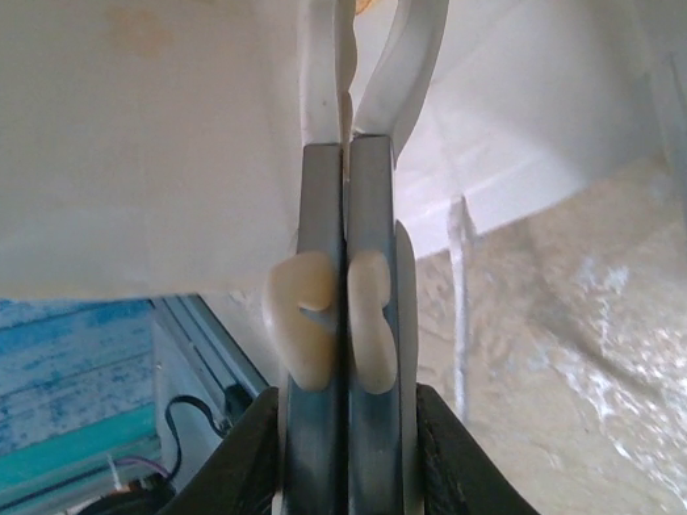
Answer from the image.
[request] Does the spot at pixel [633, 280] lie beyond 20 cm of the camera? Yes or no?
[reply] no
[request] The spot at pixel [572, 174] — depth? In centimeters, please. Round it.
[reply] About 15 cm.
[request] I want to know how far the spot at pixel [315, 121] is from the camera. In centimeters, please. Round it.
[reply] Maybe 10 cm.
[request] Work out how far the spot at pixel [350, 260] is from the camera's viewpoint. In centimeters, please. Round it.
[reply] I'd estimate 9 cm.
